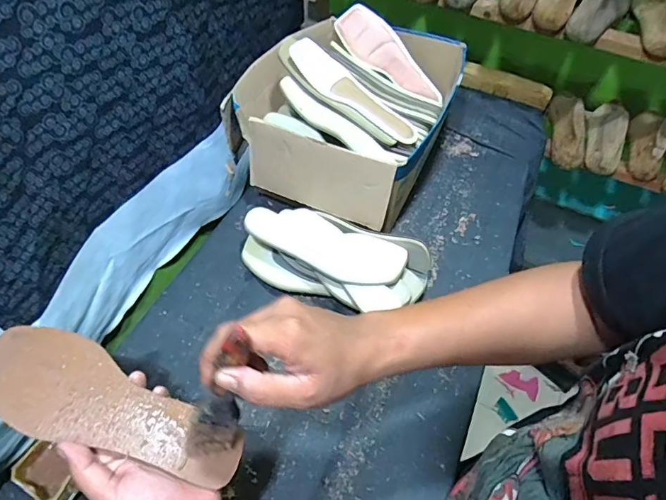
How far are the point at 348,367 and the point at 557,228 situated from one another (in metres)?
0.917

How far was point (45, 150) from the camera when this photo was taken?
0.624 metres

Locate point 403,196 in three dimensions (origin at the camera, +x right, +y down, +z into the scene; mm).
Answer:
(108, -82, 695)

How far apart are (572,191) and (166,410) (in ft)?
3.835

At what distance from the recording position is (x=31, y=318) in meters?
0.664

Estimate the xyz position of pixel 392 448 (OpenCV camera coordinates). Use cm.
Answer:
(7.4, 24.6, 56.5)

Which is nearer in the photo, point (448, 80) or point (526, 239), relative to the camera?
point (448, 80)

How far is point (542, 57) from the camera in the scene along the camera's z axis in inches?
42.16

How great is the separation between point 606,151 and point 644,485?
2.606 ft

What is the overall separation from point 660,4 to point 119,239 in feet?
3.289

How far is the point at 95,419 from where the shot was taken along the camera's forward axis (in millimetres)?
381

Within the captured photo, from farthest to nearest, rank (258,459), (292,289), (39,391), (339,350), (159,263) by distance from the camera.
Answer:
(159,263) → (292,289) → (258,459) → (39,391) → (339,350)

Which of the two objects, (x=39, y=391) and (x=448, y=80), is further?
(x=448, y=80)

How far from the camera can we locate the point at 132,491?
0.349m

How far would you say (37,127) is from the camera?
59.9cm

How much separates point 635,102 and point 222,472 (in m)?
1.268

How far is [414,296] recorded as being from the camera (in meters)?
0.649

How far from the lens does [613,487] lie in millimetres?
238

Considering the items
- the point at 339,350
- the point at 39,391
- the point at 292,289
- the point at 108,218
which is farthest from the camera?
the point at 108,218

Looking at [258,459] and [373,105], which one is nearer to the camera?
[258,459]

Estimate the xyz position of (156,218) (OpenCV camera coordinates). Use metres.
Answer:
(-0.350, -0.063, 0.890)

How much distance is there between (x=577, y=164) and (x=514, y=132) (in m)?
0.134

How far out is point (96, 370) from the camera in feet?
1.334
